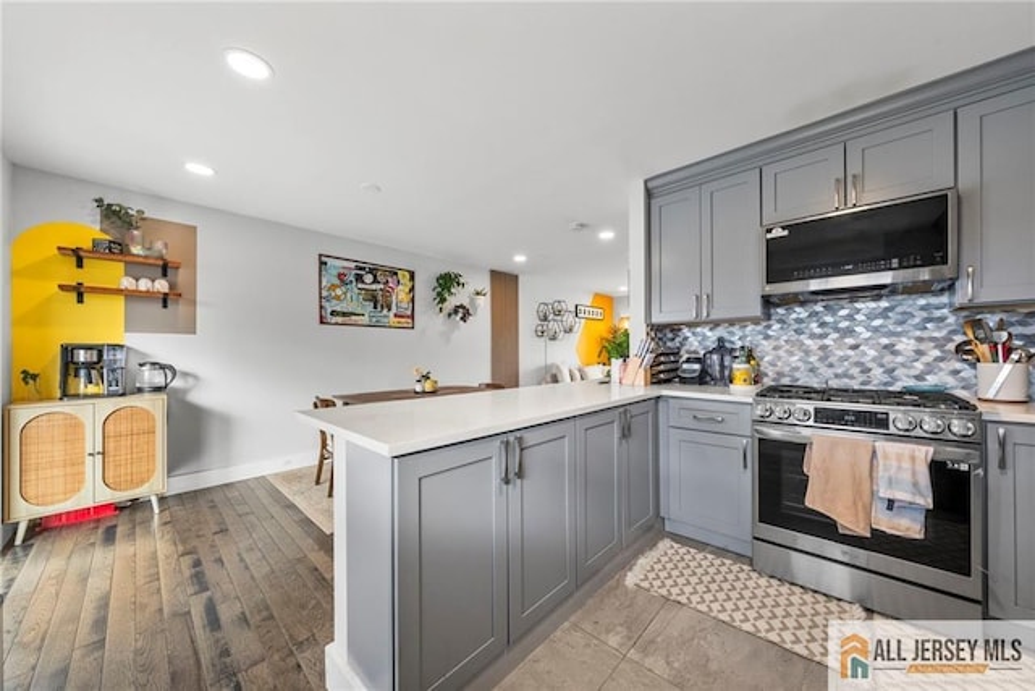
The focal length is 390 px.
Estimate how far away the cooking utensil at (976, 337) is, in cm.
188.5
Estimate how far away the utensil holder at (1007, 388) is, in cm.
172.7
